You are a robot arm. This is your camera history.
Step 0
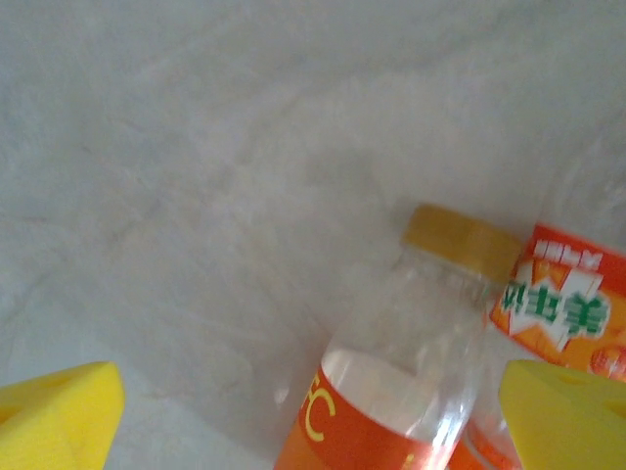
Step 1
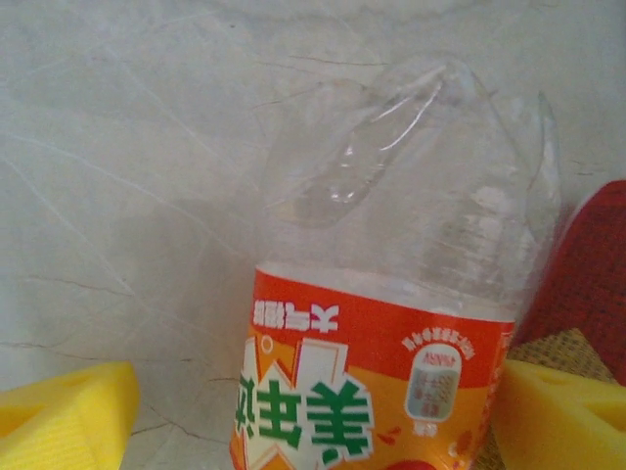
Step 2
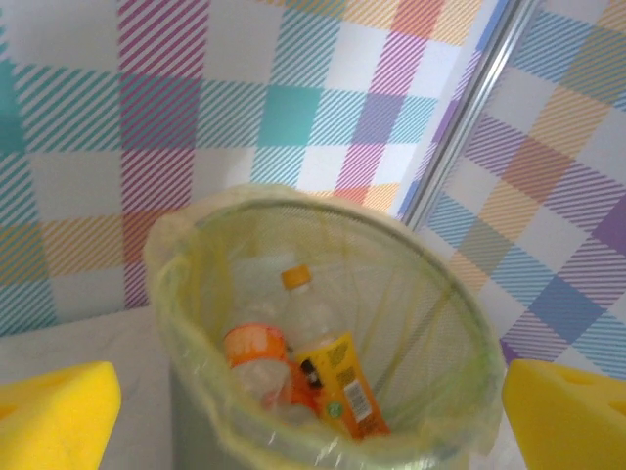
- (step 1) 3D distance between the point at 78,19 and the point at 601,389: 146 millimetres
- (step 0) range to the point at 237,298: 179 millimetres
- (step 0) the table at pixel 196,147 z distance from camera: 170 millimetres
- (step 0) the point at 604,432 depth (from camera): 62 millimetres
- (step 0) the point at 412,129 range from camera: 161 millimetres
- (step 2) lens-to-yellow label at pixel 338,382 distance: 363 millimetres
